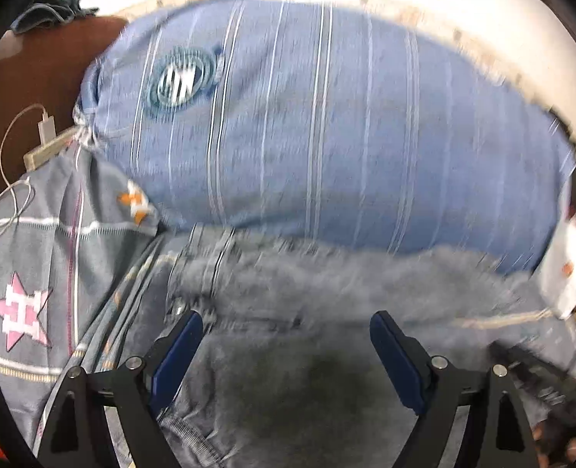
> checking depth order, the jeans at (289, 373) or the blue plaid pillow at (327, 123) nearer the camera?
The jeans
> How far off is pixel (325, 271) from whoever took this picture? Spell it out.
Twenty-nine centimetres
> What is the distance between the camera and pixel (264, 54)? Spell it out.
Thirty centimetres
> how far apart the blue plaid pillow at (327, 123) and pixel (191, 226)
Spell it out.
Thirty centimetres
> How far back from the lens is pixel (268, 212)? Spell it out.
Thirty-nine centimetres
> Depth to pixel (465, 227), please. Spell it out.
Thirty-eight centimetres
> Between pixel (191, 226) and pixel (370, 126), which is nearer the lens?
Pixel (370, 126)
